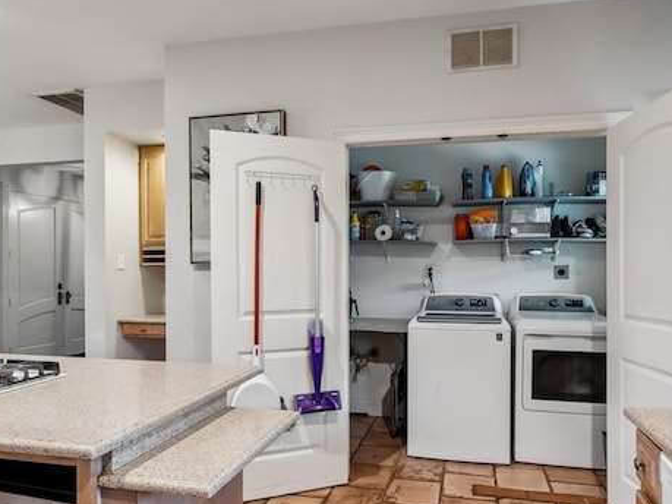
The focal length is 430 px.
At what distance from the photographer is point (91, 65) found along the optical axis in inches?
129

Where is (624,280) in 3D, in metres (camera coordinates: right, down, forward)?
(1.38, 0.14, 1.92)

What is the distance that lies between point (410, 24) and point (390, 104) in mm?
467

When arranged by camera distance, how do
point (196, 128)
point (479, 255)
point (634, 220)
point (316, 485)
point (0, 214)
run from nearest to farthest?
point (634, 220), point (316, 485), point (196, 128), point (479, 255), point (0, 214)

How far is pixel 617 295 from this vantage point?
1.97m

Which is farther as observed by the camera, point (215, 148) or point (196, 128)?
point (196, 128)

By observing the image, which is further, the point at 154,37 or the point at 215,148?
the point at 154,37

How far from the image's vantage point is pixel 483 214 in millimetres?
3231

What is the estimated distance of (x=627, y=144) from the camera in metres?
1.92

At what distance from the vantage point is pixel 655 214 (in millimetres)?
1725

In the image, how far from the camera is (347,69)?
2.60 meters

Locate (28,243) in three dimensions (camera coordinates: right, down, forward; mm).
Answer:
(-3802, -83, 5900)

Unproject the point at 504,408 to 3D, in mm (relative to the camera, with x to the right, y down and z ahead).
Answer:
(1040, 960, 2517)

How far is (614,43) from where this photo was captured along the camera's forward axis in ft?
7.16

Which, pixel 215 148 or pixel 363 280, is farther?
pixel 363 280

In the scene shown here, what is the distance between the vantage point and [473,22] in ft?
7.85

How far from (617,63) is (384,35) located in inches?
50.3

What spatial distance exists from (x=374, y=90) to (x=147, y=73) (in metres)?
1.81

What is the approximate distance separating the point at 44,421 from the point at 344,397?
5.26ft

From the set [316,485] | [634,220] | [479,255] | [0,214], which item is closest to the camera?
[634,220]

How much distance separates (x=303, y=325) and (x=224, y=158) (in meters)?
0.99

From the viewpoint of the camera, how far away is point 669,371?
1611mm

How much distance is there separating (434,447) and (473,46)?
241 centimetres
